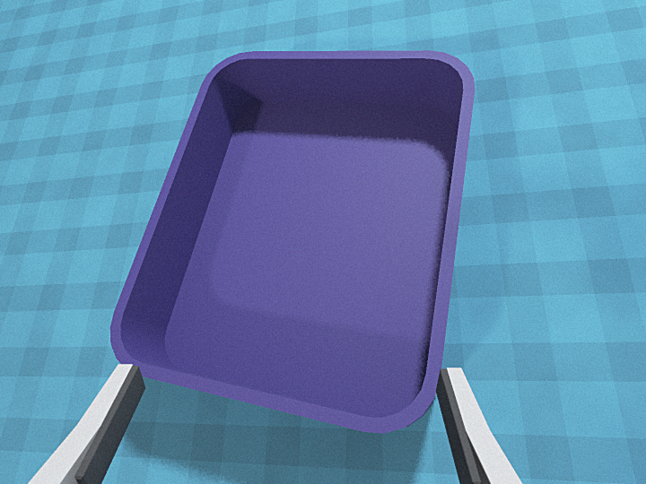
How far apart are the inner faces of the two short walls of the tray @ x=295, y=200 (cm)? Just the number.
22.9
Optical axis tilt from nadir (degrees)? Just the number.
26
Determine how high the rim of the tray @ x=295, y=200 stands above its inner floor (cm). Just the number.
4.9
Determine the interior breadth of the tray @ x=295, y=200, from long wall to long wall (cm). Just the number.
18.4
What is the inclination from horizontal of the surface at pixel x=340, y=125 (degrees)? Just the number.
0
